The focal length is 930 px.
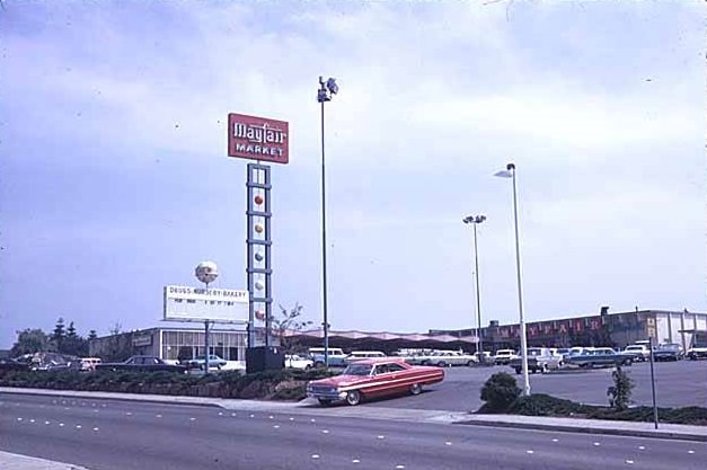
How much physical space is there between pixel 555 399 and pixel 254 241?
22.8 metres

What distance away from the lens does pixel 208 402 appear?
34844 millimetres

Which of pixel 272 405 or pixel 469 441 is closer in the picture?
pixel 469 441

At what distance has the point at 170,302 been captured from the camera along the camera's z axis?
4606 centimetres

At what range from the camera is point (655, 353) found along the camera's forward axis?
6994 cm

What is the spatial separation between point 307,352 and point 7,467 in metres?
57.0

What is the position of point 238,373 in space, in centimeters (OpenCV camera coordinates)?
(-490, 591, 3962)

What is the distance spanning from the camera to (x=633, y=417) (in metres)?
22.7

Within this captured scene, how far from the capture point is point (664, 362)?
66.4 m

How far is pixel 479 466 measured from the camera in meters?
14.5

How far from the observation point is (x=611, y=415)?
912 inches

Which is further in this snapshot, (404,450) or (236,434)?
(236,434)

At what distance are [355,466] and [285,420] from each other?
34.6 ft

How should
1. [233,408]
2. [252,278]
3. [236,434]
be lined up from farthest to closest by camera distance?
[252,278]
[233,408]
[236,434]

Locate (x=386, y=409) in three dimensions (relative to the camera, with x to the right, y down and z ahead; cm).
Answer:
(104, 554, 2948)

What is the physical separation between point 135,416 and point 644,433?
14.0 metres

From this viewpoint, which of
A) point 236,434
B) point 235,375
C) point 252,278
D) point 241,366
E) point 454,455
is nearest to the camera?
point 454,455

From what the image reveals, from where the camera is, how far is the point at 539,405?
25359 mm

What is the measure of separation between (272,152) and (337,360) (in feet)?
78.8

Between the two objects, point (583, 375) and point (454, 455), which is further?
point (583, 375)

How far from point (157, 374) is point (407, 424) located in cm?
2162

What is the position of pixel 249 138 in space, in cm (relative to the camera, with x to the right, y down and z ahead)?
(-522, -488, 4678)

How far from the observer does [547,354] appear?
187 ft
